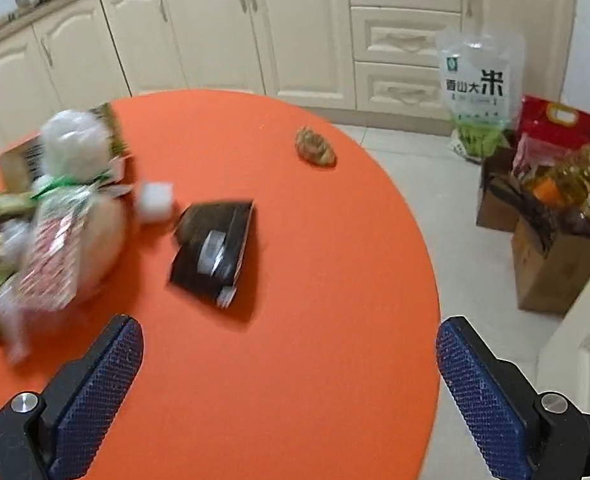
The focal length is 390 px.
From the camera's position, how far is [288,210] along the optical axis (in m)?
0.26

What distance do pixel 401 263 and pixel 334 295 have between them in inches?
1.73

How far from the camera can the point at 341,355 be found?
0.18m

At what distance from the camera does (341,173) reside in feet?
0.92

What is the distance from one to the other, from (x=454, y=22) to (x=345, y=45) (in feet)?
1.44

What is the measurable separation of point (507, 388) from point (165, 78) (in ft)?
6.72

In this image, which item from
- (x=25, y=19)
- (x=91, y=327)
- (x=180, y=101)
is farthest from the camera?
(x=25, y=19)

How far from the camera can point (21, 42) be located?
48.48 inches

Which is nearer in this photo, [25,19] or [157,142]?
[157,142]

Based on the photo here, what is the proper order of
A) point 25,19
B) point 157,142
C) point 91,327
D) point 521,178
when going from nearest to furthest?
point 91,327 < point 157,142 < point 521,178 < point 25,19

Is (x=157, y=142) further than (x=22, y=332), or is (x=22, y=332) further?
(x=157, y=142)

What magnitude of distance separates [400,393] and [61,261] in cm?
17.8

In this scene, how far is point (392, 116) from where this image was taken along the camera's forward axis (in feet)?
4.99

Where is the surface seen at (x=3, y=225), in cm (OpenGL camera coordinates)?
(-17.2, 0.5, -18.6)

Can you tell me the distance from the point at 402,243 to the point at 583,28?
124.6cm

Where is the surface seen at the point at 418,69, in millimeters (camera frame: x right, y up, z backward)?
(469, 634, -1329)

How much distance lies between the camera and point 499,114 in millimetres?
1194

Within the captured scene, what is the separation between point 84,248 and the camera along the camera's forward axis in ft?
0.63

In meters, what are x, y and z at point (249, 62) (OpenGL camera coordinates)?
(-0.196, 0.774, -1.591)

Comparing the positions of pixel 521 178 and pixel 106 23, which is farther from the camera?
pixel 106 23

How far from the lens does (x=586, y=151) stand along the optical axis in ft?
2.48

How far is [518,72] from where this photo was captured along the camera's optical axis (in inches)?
43.24

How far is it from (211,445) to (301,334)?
0.07 m
